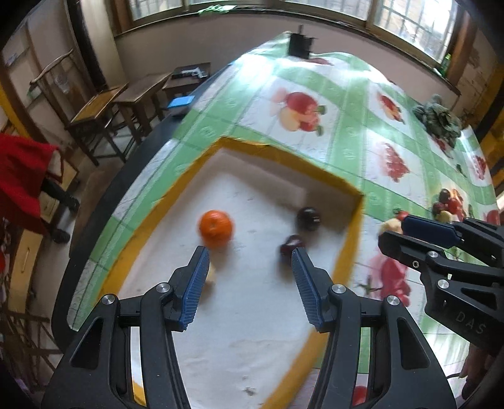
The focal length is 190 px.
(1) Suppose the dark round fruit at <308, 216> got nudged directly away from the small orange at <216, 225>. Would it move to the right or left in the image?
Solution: Right
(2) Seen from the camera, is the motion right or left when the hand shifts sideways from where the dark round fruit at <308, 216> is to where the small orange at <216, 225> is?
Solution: Left
